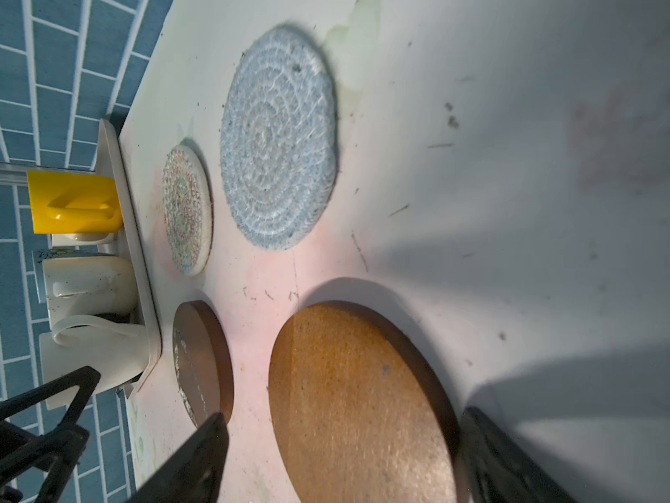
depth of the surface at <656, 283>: 63 mm.
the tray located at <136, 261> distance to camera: 381 mm.
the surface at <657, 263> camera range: 63 mm.
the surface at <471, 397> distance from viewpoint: 93 mm.
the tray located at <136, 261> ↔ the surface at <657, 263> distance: 463 mm.
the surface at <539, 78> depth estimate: 77 mm.
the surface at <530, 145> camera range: 79 mm.
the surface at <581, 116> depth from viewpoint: 71 mm.
